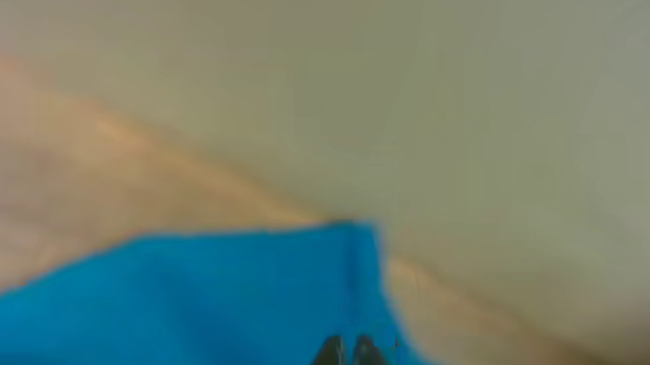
Of the surface at (476, 268) and the surface at (372, 276), which has the smaller depth? the surface at (372, 276)
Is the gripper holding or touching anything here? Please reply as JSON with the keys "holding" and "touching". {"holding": "unclear", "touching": "possibly the blue cloth-like item"}
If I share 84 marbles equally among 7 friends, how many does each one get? Each friend gets 12 marbles.
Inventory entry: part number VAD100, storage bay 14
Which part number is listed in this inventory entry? VAD100
What's the depth to the pale wall near (527, 97)? Roughly is fine. around 275 millimetres
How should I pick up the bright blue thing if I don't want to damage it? Pinch a fold gently
For the surface at (202, 121) and the surface at (43, 5), which is farther from the camera? the surface at (202, 121)
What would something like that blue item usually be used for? It looks like a piece of cloth, which might be for wiping or wearing, but it's too blurry to tell which.
